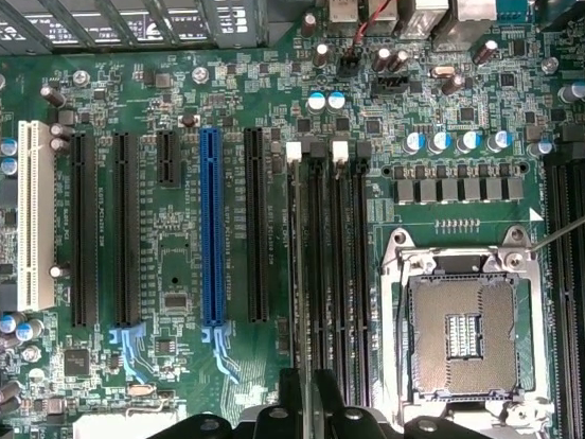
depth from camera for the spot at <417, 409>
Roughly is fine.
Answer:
It's about 19 centimeters away.
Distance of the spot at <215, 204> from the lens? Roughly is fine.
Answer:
The depth is 19 centimeters.
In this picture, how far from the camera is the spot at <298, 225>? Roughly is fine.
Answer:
19 centimeters.
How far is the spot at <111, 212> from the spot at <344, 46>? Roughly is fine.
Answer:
Around 14 centimeters, point to point.
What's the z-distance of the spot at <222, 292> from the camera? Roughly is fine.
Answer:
19 centimeters.
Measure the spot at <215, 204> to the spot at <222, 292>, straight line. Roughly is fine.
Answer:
Roughly 4 centimeters in a straight line.
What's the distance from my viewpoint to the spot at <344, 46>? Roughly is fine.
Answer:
I'd estimate 21 centimeters.
